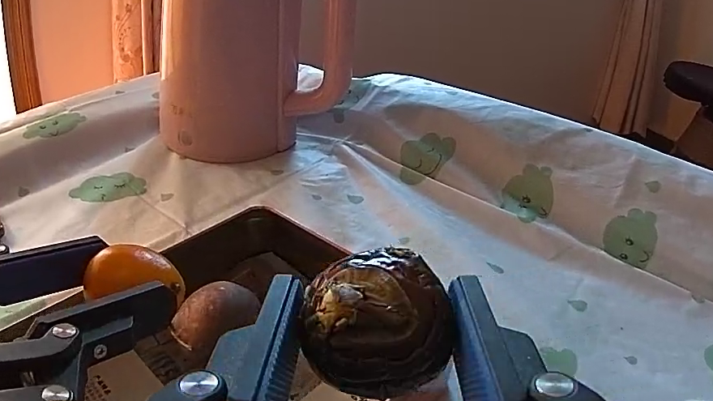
If the robot picked up the brown fruit near 211,315, it would carry it to the dark wrinkled fruit near 378,330 by moving it to the right in the frame.
toward the brown fruit near 211,315, the camera-relative depth direction for the dark wrinkled fruit near 378,330: farther
